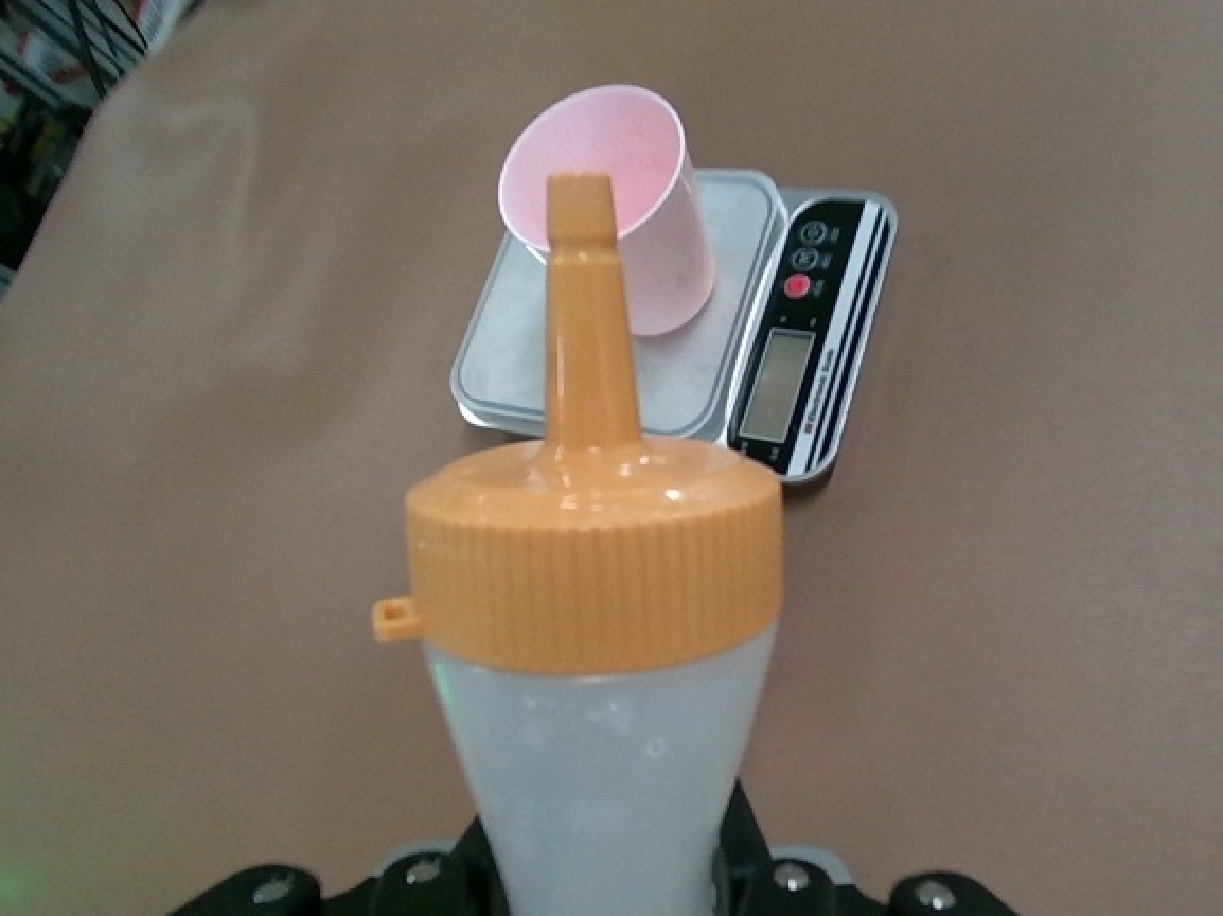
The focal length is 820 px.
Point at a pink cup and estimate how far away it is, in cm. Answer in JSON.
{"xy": [615, 128], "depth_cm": 31.9}
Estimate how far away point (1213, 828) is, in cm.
28.3
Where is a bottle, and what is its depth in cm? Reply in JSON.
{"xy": [590, 605], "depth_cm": 9.8}
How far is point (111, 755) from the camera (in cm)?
46.1
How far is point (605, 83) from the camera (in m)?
0.495
